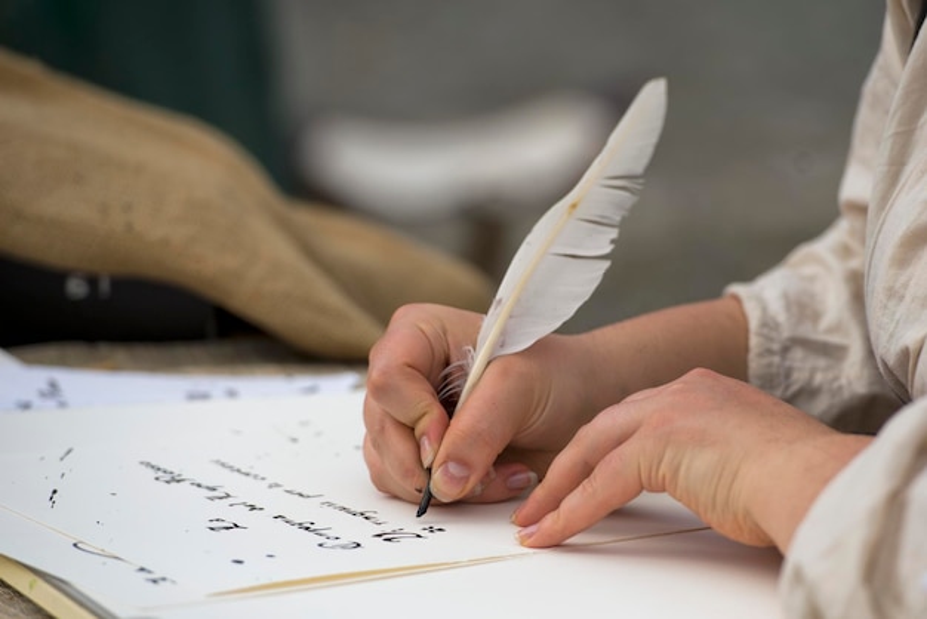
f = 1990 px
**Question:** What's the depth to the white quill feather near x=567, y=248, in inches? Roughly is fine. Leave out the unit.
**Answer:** 32

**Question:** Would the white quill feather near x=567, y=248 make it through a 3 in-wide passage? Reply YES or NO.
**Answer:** YES

